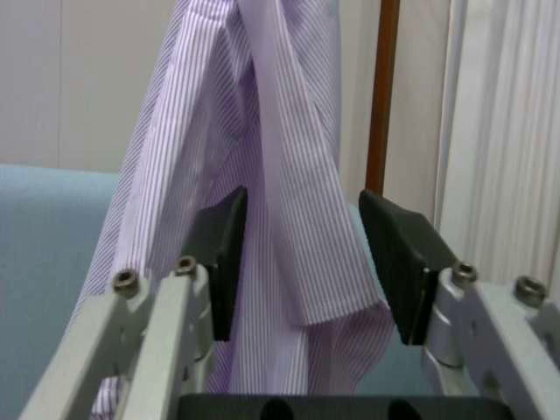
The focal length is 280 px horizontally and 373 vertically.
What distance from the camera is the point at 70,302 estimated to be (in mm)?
416

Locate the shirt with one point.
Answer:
(262, 174)
